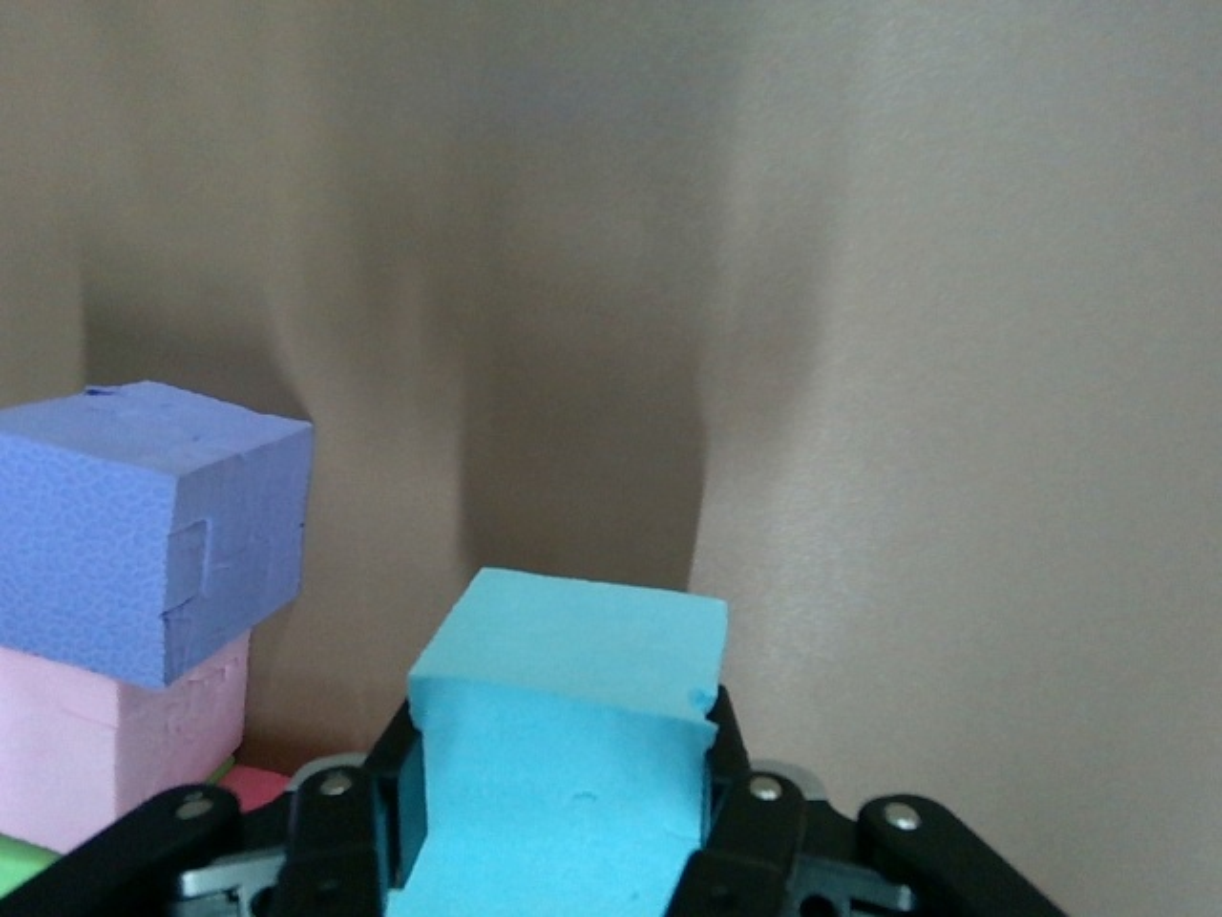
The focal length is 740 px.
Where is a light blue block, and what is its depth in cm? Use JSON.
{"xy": [566, 692], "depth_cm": 13.1}
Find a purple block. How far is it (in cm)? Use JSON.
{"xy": [155, 497], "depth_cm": 17.0}
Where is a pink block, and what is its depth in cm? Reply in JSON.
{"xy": [96, 744], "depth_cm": 19.4}
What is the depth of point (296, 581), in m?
0.239
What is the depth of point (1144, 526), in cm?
20.4
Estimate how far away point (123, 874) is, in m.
0.093
